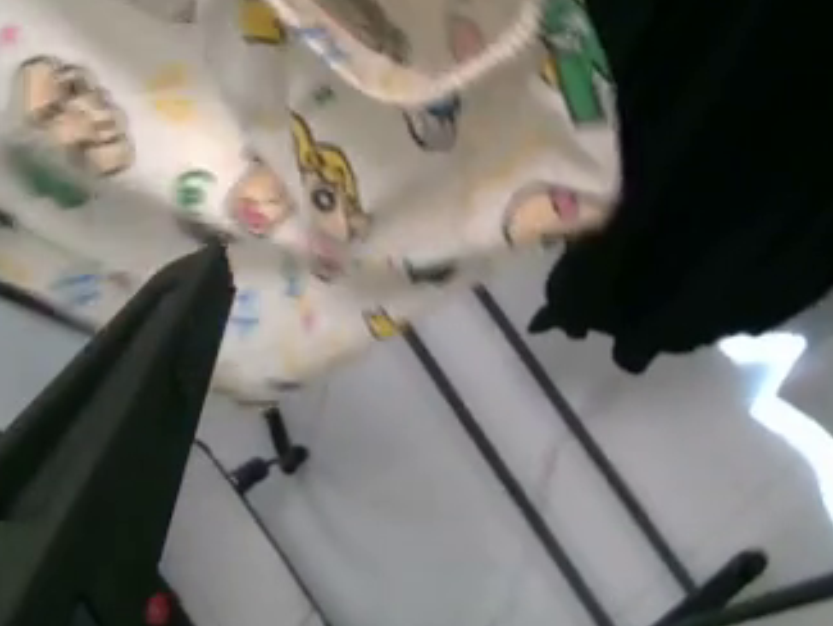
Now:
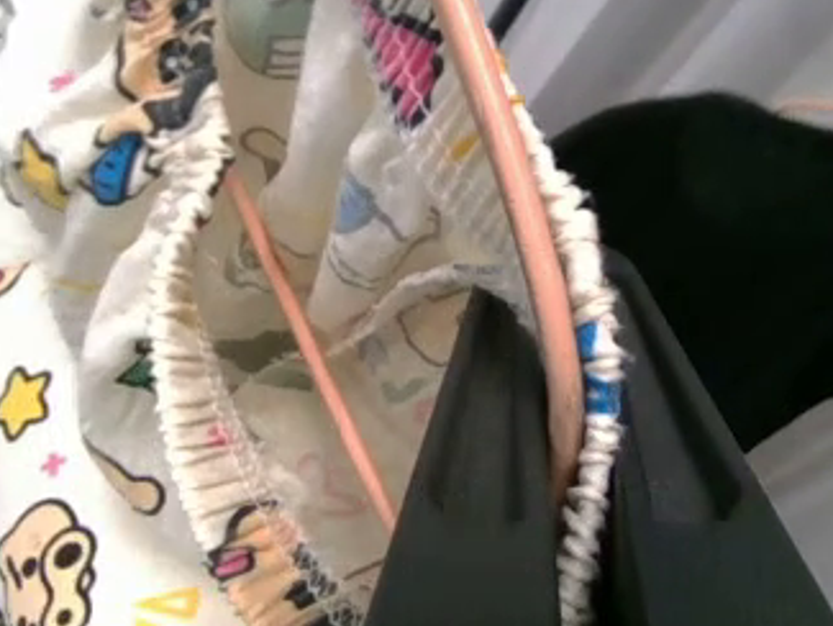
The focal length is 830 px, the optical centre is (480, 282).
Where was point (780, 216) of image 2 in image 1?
out of view
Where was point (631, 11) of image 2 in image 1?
out of view
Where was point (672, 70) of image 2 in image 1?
out of view
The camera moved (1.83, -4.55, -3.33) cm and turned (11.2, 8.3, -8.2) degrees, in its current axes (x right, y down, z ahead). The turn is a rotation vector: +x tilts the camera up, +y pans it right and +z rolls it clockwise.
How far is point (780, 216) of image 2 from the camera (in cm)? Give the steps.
Match in image 1: out of view, so can't triangulate
Estimated depth ≈ 57.6 cm
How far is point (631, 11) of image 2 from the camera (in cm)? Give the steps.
Match in image 1: out of view, so can't triangulate
Estimated depth ≈ 122.3 cm
